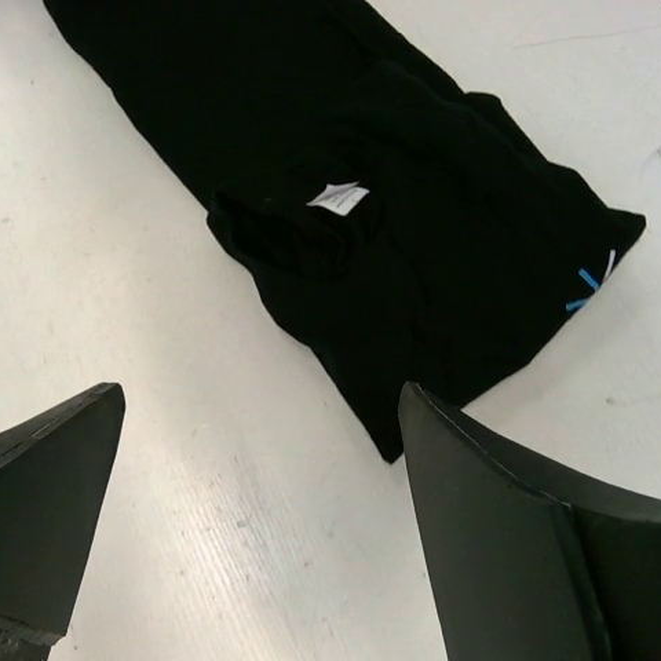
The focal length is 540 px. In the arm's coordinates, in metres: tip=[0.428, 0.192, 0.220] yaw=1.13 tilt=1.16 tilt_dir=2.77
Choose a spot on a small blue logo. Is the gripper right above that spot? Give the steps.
Small blue logo: pixel (588, 285)
Going straight down, the gripper lands at: (324, 449)
Error right in the picture ≈ 0.151 m
Error up in the picture ≈ 0.085 m
Picture right, in the arm's axes = (cos(yaw), sin(yaw)) = (cos(1.13), sin(1.13)) = (0.427, 0.904)
Picture up, in the arm's axes = (-sin(yaw), cos(yaw)) = (-0.904, 0.427)
Move = error right × picture right + error up × picture up = 0.151 × (0.427, 0.904) + 0.085 × (-0.904, 0.427) = (-0.012, 0.173) m
Target = tip + move = (0.428, 0.192) + (-0.012, 0.173) = (0.416, 0.365) m
Distance to move = √((-0.012)² + 0.173²) = 0.173 m
Lined up (within 0.02 m)? 0.173 ≥ 0.02, so no
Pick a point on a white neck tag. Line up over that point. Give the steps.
White neck tag: pixel (338, 197)
Going straight down, the gripper lands at: (324, 449)
Error right in the picture ≈ 0.015 m
Error up in the picture ≈ 0.152 m
Picture right, in the arm's axes = (cos(yaw), sin(yaw)) = (cos(1.13), sin(1.13)) = (0.427, 0.904)
Picture up, in the arm's axes = (-sin(yaw), cos(yaw)) = (-0.904, 0.427)
Move = error right × picture right + error up × picture up = 0.015 × (0.427, 0.904) + 0.152 × (-0.904, 0.427) = (-0.131, 0.078) m
Target = tip + move = (0.428, 0.192) + (-0.131, 0.078) = (0.297, 0.270) m
Distance to move = √((-0.131)² + 0.078²) = 0.152 m
Already lined up (within 0.02 m)? 0.152 ≥ 0.02, so no
